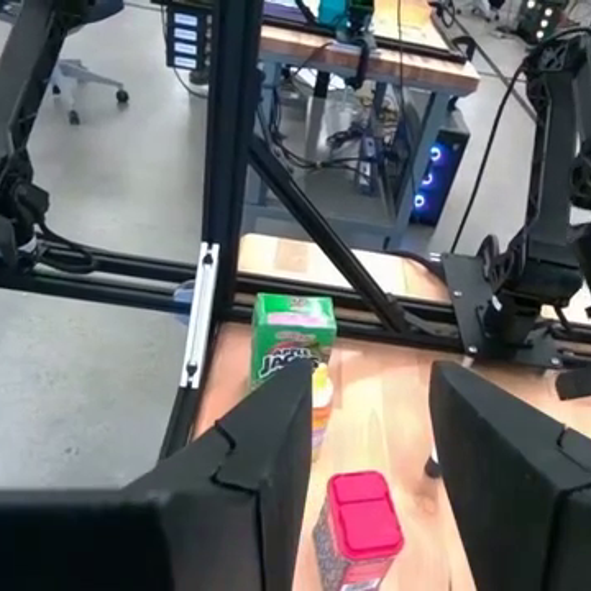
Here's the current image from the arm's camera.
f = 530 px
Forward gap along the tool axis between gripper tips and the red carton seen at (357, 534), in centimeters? around 19.8 centimeters
